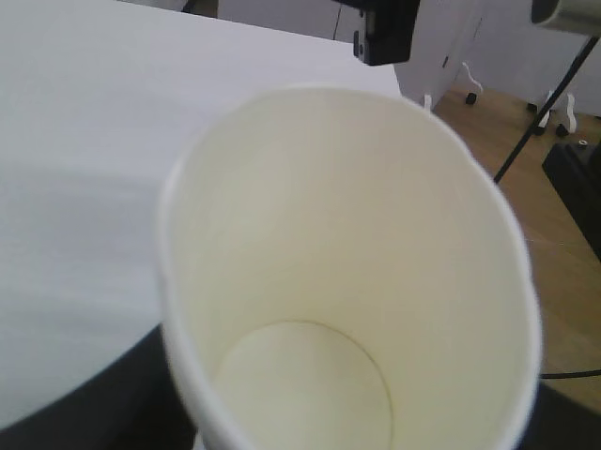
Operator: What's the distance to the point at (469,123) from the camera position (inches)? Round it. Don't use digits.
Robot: Seventy-two inches.
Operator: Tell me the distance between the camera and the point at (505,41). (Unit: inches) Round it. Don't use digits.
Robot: Seventy-two inches.
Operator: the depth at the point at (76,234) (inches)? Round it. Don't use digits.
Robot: Ten inches.
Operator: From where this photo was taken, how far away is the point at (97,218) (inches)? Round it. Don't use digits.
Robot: Ten inches.
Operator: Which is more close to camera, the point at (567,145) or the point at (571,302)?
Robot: The point at (567,145).
